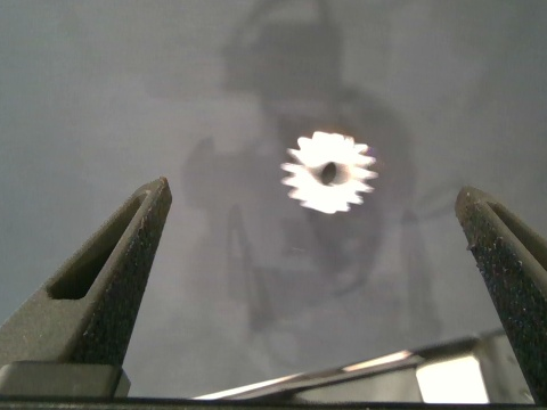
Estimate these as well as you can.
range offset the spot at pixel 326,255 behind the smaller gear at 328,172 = 4.5 centimetres.
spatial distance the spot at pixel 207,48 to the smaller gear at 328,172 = 8.8 centimetres.
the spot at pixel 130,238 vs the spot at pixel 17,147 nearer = The spot at pixel 130,238.
